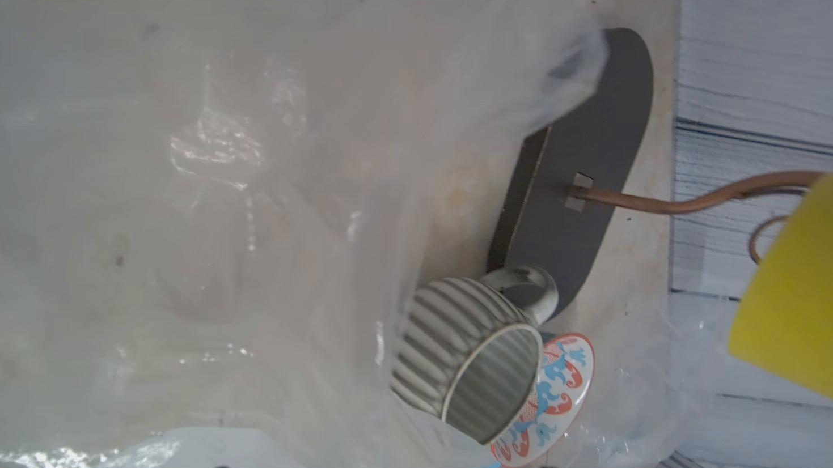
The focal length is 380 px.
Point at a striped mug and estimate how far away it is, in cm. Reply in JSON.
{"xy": [466, 357], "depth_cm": 20.8}
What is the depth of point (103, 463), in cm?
20.3
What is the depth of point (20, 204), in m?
0.151
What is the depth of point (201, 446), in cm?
22.8
